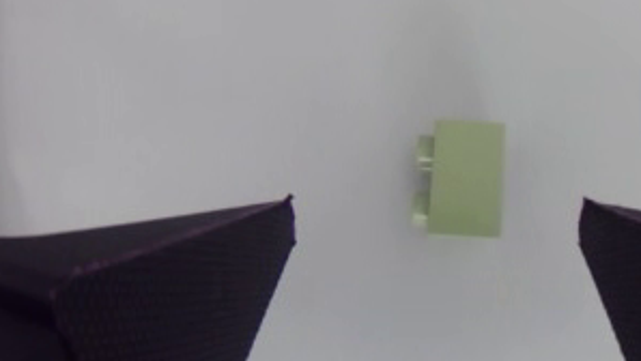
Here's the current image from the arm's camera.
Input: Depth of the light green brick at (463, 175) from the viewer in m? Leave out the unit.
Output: 0.124
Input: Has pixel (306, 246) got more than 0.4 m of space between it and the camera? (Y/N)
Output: N
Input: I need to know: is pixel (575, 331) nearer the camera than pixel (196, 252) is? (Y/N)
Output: N
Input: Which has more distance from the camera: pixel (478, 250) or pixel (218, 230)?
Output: pixel (478, 250)
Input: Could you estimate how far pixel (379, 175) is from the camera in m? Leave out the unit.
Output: 0.160
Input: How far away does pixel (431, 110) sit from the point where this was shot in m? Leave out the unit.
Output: 0.159
